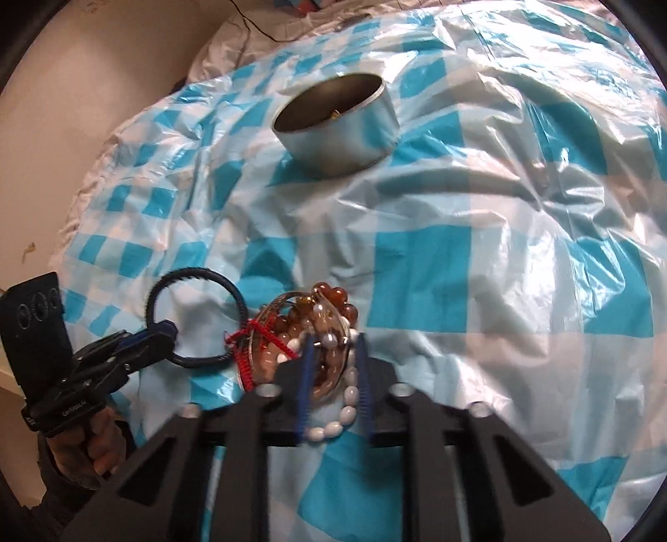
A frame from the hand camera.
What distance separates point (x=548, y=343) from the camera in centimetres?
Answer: 7.5 centimetres
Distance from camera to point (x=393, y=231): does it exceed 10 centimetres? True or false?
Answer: true
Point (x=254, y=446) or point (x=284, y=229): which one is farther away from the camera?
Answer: point (x=284, y=229)
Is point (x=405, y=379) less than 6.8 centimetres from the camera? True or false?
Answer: false
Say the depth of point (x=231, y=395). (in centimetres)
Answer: 14.6 centimetres
